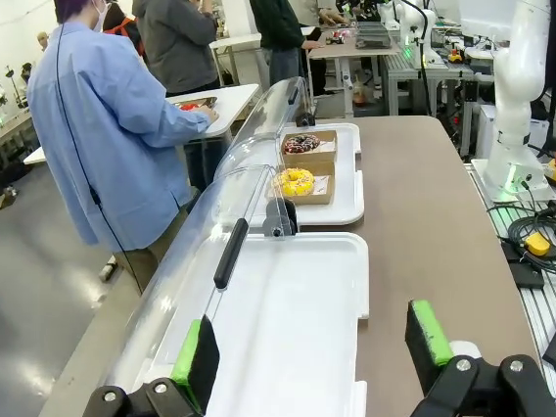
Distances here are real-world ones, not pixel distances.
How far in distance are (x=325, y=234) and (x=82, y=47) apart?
2.276 ft

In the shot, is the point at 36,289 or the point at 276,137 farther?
the point at 36,289

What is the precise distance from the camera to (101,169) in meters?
0.803

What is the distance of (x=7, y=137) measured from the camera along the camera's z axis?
10.867 ft

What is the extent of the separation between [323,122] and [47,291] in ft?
6.783

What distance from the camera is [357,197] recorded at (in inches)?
26.98

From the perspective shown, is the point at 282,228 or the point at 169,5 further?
the point at 169,5

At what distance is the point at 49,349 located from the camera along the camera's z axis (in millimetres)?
1580

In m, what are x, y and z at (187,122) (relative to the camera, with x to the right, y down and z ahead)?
(-0.234, -0.222, 0.882)

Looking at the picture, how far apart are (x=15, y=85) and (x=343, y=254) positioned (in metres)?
5.321

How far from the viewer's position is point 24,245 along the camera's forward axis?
2463mm

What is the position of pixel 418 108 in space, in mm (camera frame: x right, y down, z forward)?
(1168, -838, 2725)

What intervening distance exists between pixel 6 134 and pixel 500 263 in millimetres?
4673

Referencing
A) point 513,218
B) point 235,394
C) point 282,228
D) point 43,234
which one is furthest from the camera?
point 43,234

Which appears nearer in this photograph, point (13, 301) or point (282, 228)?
point (282, 228)

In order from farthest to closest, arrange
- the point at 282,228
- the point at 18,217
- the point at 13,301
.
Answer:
the point at 18,217, the point at 13,301, the point at 282,228

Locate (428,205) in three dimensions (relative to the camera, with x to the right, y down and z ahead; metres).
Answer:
(0.305, -0.008, 0.678)

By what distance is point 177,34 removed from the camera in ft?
4.956

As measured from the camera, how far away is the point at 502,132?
32.05 inches

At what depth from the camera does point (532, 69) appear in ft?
2.080

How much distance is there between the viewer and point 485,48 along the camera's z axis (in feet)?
6.842

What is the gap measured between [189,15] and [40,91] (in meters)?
0.957

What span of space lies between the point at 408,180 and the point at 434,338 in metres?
0.704
